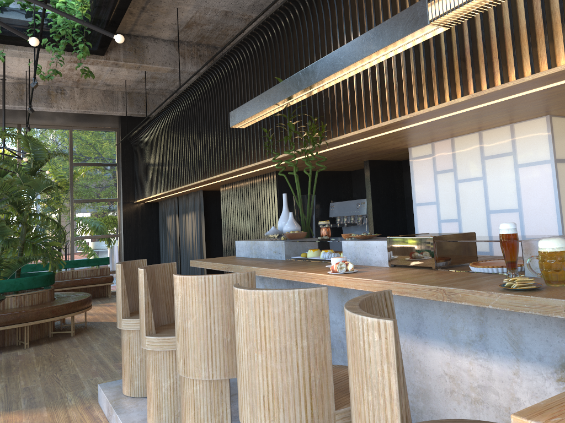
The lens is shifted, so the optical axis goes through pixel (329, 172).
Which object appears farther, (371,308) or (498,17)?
(498,17)

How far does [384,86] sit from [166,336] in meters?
2.35

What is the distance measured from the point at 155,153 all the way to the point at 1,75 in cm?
312

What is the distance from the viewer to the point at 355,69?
3.20m

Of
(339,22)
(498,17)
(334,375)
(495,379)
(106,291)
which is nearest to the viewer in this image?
(334,375)

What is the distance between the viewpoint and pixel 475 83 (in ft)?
9.92

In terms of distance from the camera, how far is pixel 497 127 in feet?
13.5

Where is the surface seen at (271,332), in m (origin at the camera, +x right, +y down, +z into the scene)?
(-0.19, 0.54, 1.64)

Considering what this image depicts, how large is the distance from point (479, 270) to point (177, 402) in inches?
76.0

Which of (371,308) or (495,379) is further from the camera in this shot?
(495,379)

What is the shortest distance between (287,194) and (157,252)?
20.3 ft

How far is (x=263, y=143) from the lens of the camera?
5550mm

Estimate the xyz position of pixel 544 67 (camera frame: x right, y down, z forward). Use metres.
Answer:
(1.19, -0.58, 2.70)

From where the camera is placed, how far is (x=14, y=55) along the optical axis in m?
6.98

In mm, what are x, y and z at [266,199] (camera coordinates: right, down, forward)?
(-856, 364, 6662)

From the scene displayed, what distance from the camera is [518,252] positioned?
208 cm

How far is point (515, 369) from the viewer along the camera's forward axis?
210cm

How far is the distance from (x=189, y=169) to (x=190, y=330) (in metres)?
5.87

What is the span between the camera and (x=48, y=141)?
10.6 m

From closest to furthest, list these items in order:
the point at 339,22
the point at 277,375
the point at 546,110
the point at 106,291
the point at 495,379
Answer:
the point at 277,375 < the point at 495,379 < the point at 546,110 < the point at 339,22 < the point at 106,291

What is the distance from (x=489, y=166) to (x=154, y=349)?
2.95 meters

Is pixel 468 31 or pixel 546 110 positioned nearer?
pixel 468 31

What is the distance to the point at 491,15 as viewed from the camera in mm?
2998
